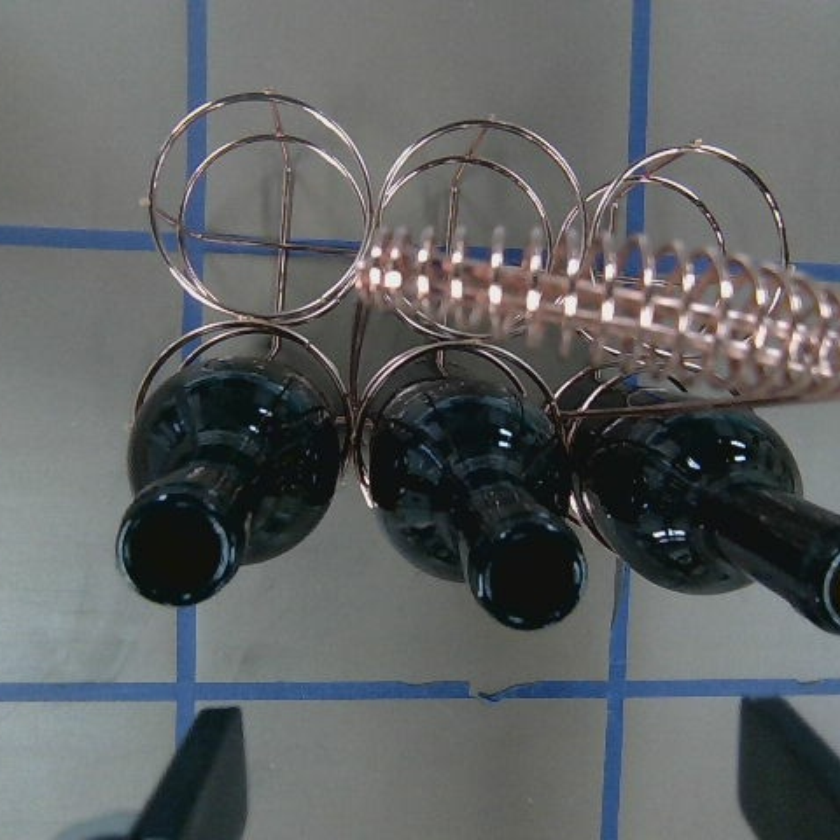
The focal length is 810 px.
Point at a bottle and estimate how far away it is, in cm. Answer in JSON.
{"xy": [233, 494], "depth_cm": 19.1}
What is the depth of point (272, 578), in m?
0.437
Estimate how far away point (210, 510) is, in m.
0.180
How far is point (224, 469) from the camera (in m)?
0.201
